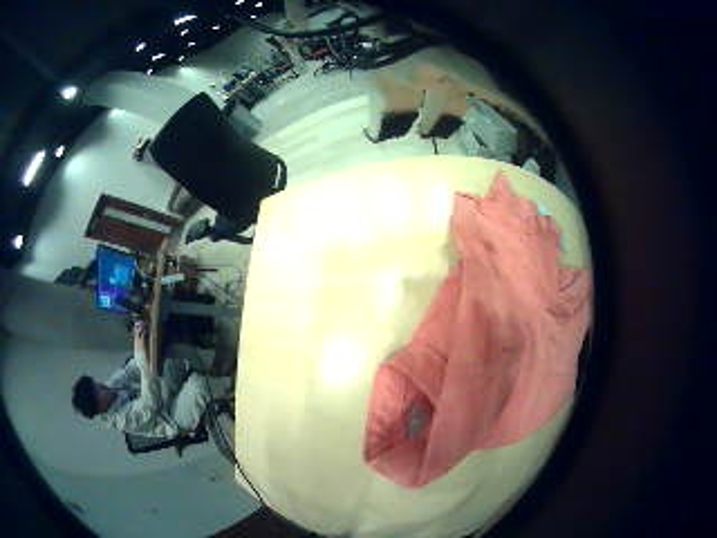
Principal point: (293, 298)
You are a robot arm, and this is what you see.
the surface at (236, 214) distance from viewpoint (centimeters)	68.5
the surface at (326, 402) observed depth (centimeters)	21.1
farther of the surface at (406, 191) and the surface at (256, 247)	surface at (256, 247)
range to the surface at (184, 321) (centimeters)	149.0
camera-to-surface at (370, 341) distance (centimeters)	19.0
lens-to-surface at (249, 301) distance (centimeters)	33.2
